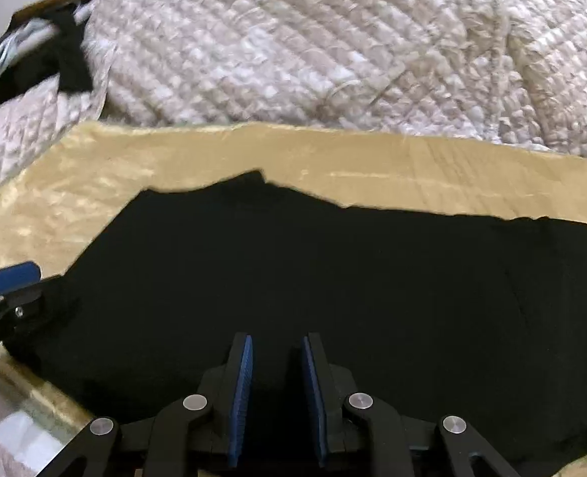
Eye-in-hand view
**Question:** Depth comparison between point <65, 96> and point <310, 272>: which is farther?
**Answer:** point <65, 96>

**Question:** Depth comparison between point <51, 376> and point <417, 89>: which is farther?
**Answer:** point <417, 89>

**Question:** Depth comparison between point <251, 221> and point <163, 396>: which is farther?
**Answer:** point <251, 221>

